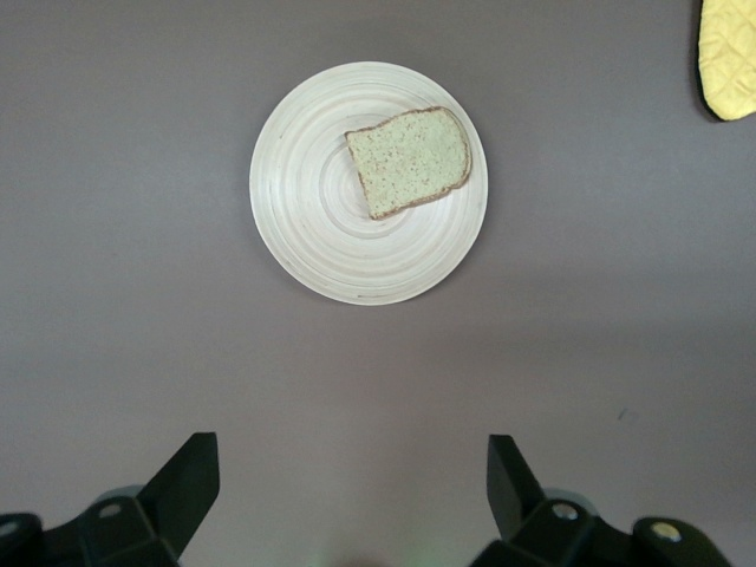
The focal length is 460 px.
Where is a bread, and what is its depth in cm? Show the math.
Location: (410, 158)
Edges: (359, 177), (467, 140)
Size in the image = √((467 − 359)² + (177 − 140)²) = 114 px
True size ≈ 14.3 cm
Distance from the camera = focal length × true size ÷ size in the image = 460 × 14.3 ÷ 114 = 57.7 cm
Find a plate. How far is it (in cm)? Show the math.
Location: (356, 259)
Edges: (368, 62), (368, 304)
Size in the image = 304 − 62 = 242 px
True size ≈ 30.7 cm
Distance from the camera = focal length × true size ÷ size in the image = 460 × 30.7 ÷ 242 = 58.4 cm
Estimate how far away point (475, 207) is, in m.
0.585
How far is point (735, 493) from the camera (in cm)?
66.8
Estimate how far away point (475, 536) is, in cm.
68.7
